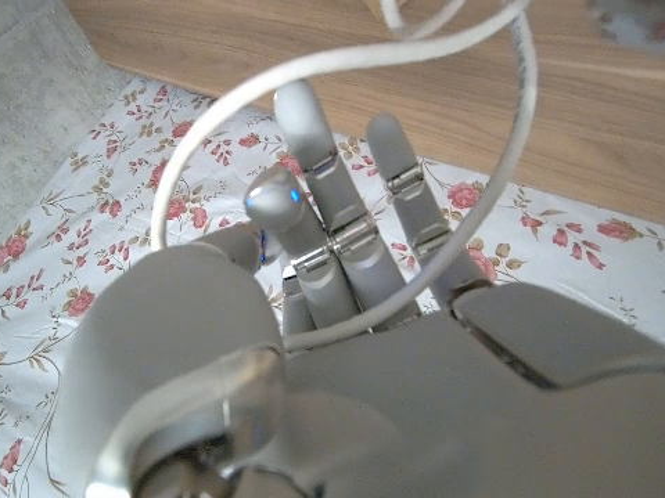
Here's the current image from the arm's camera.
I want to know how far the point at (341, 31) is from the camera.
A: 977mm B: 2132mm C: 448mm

C

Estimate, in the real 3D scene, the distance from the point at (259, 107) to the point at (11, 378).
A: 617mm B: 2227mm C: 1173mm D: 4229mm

A

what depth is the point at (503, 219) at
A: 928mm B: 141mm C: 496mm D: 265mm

C

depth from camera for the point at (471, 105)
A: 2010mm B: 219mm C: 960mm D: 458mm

D

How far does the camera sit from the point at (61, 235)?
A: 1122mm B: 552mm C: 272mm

B

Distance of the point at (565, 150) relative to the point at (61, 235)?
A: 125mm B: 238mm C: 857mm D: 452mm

C

